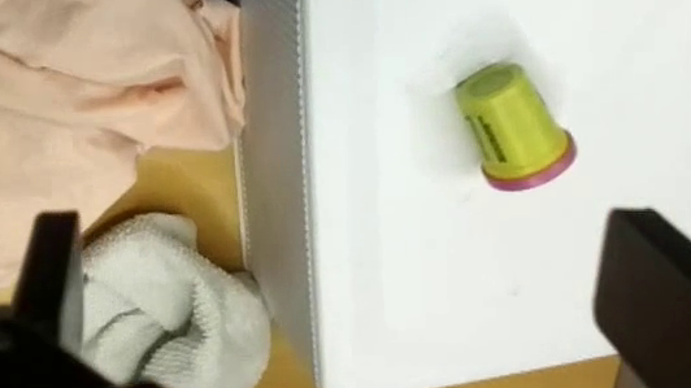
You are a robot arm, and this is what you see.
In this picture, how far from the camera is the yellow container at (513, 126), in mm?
507mm
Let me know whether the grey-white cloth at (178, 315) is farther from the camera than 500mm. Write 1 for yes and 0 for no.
1
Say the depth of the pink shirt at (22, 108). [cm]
53cm
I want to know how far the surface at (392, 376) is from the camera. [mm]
612mm
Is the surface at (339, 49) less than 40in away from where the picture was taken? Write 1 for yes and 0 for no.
1
